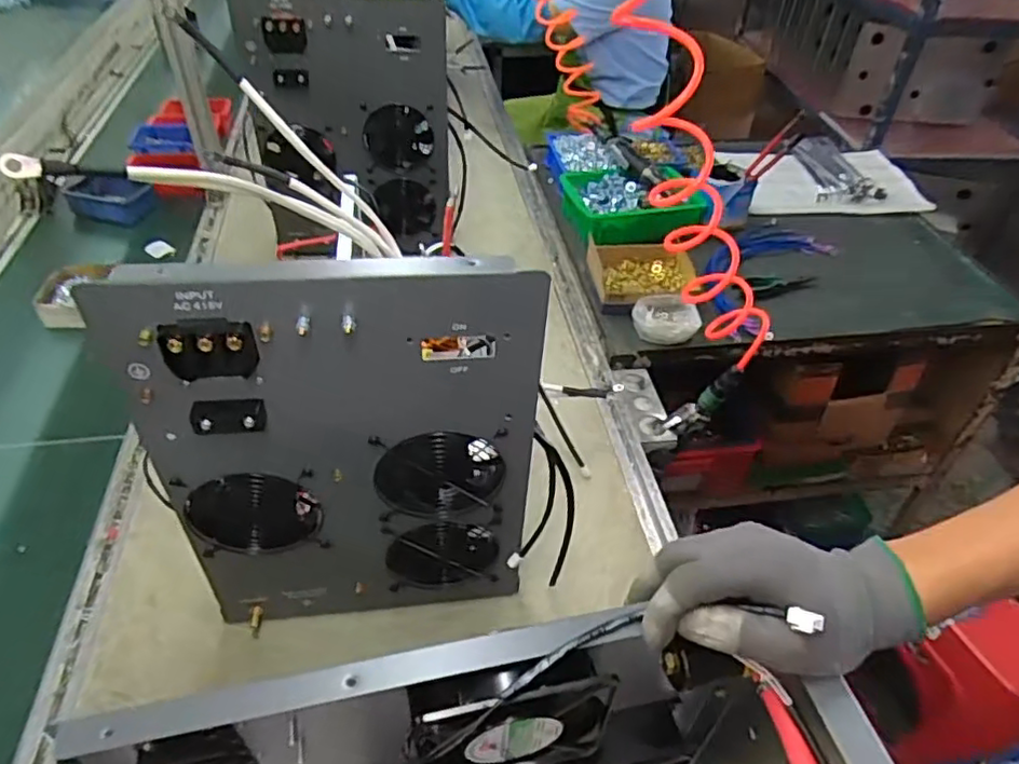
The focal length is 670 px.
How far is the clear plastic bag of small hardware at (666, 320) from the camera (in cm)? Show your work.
Opposite edges: (631, 320), (701, 320)
Physical size ≈ 11.4 cm
Size in pixels = 701 − 631 = 70 px
Depth = focal length × physical size / size in pixels = 670 × 11.4 / 70 = 109.1 cm
